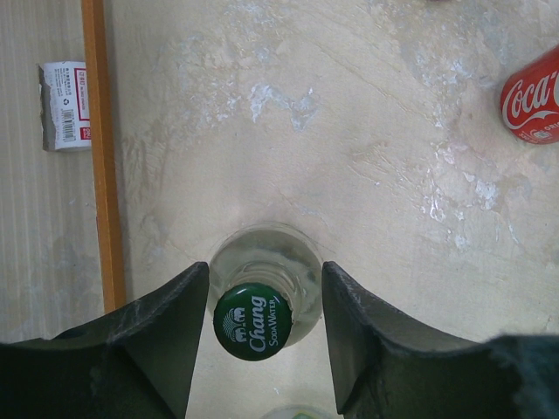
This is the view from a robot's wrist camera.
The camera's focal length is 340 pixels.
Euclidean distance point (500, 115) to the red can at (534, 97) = 4.5 centimeters
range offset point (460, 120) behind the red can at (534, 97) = 4.6 centimeters
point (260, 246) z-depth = 15.9 centimeters
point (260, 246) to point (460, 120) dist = 22.0 centimeters
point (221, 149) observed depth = 28.6 centimeters
